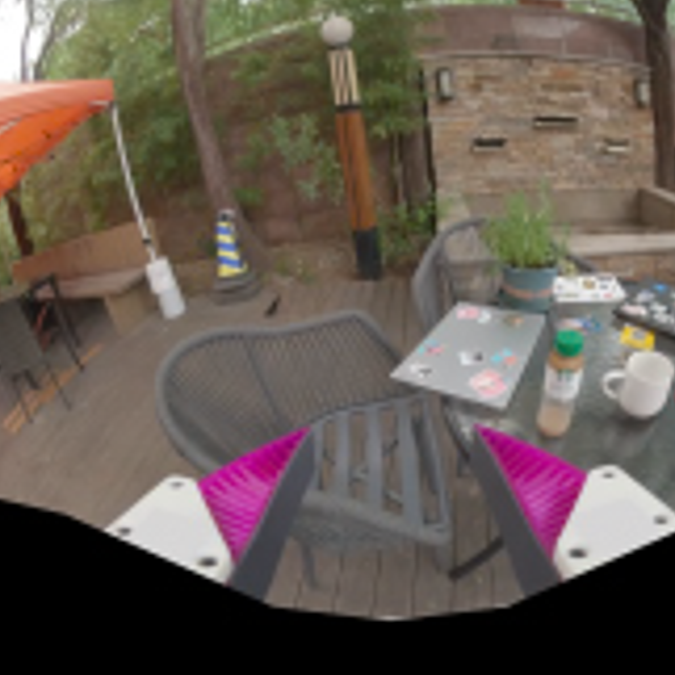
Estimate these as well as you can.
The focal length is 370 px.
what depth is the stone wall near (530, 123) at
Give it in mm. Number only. 2923
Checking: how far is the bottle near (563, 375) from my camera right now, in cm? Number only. 42.3
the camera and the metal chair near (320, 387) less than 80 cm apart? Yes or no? No
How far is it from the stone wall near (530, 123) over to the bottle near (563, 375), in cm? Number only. 373.8
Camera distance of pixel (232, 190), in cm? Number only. 304.9
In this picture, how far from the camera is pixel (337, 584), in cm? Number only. 99.2
